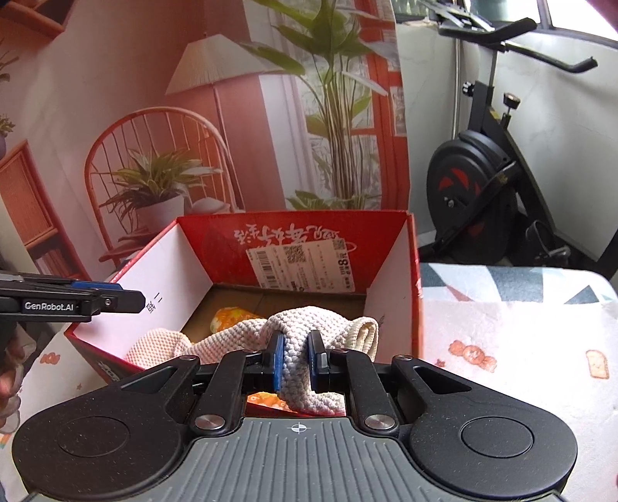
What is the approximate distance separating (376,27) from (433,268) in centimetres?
64.0

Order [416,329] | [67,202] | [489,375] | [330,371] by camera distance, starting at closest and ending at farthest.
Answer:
[330,371] < [416,329] < [489,375] < [67,202]

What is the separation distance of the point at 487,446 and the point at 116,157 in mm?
813

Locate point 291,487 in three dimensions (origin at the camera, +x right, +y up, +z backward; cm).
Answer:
(-0.1, -3.7, -3.9)

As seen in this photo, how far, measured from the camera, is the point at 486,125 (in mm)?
659

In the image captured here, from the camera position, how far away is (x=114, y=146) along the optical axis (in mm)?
577

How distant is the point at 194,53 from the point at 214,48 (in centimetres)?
4.9

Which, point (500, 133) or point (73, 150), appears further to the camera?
point (500, 133)

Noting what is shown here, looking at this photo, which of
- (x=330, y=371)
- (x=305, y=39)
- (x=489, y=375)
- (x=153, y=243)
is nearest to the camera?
(x=330, y=371)

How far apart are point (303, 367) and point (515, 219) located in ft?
2.986

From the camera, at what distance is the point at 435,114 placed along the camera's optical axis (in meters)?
0.996

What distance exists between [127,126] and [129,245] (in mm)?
344

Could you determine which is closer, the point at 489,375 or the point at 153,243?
the point at 489,375

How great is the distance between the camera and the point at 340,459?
4.6 cm

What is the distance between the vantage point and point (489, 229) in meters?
0.800

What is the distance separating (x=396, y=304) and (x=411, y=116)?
1.076m

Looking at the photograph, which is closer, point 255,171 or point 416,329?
point 416,329

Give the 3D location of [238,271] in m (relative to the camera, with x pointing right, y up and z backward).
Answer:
(-0.079, -0.002, -0.399)

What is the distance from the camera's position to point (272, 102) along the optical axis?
0.618 meters

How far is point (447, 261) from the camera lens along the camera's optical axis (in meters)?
1.067

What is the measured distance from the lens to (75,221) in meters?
0.647

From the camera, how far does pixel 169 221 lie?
731 millimetres

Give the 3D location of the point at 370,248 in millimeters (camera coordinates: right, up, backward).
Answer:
(84, 24, -316)
